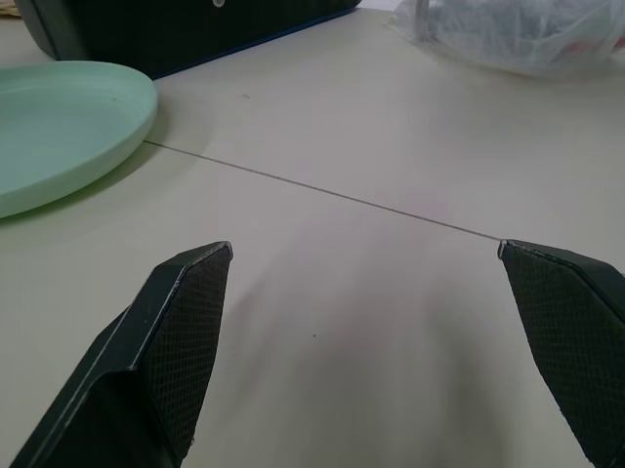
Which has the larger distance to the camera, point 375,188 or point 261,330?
The farther one is point 375,188.

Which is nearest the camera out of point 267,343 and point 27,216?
Point 267,343, it seems.

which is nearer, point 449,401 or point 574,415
Point 574,415, I think.

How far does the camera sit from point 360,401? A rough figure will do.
Depth: 13 cm.

